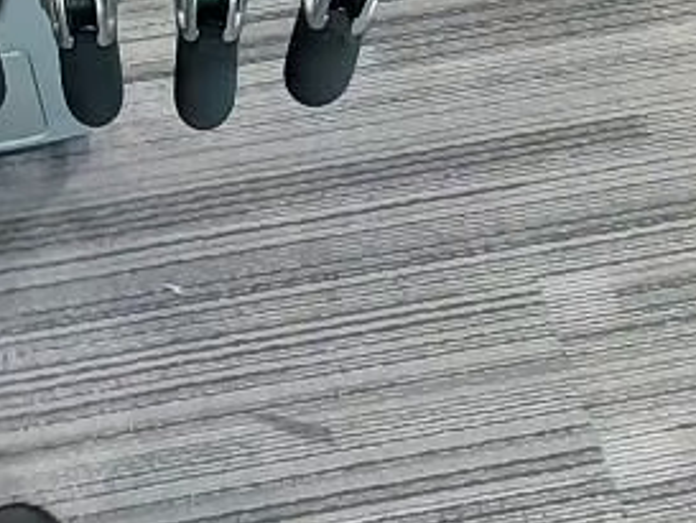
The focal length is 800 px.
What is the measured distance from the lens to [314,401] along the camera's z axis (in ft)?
1.681

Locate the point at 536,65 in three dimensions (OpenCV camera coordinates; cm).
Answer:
(13.0, -14.2, 65.1)

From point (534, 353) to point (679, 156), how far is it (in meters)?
0.189

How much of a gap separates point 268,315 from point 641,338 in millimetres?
237

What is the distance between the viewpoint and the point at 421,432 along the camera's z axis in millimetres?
521

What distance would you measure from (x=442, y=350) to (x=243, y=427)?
0.139 meters

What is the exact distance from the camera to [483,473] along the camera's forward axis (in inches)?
20.54

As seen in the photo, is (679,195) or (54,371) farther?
(679,195)

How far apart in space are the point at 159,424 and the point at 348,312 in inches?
5.68

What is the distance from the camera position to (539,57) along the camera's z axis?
65.5 cm

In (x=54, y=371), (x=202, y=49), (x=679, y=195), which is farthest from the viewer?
(x=679, y=195)

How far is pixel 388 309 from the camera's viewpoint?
0.549 metres

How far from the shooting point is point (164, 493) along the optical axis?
469mm

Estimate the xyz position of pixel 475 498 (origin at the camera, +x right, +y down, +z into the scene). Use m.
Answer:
(0.074, 0.144, 0.515)

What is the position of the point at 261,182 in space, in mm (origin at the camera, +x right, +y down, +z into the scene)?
(-60, -55, 565)

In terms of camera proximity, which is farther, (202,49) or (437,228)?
(437,228)

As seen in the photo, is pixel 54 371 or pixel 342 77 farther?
pixel 54 371

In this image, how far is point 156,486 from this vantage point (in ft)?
1.541

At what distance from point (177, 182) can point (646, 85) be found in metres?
0.348

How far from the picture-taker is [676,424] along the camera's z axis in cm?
56.2

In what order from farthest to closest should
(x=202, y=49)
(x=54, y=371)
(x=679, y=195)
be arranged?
(x=679, y=195) → (x=54, y=371) → (x=202, y=49)

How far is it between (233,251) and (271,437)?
0.417ft

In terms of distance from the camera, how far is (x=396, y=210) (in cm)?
58.0
